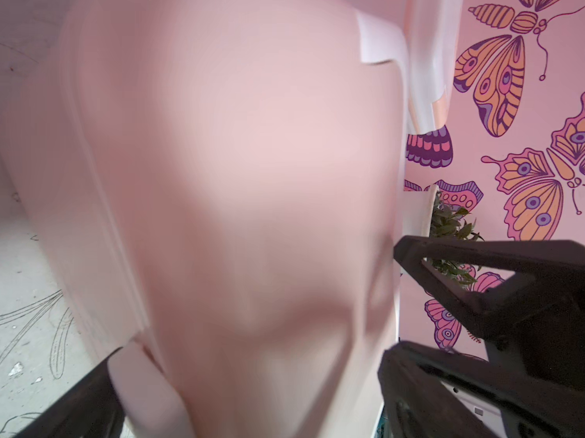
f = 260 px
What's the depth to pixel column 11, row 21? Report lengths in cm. Roughly 11.1 centimeters
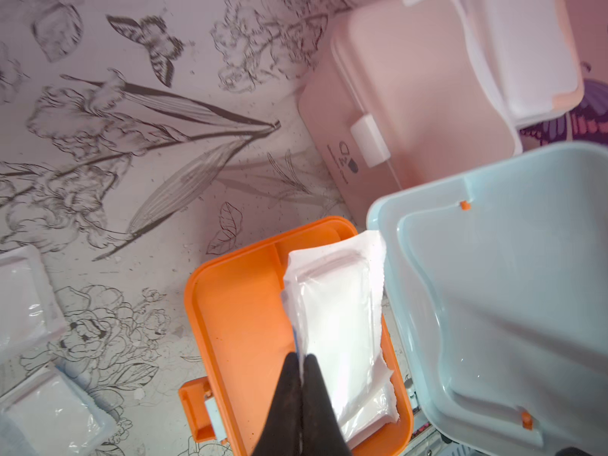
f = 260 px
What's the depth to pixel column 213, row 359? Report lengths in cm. Roughly 21.3 centimeters
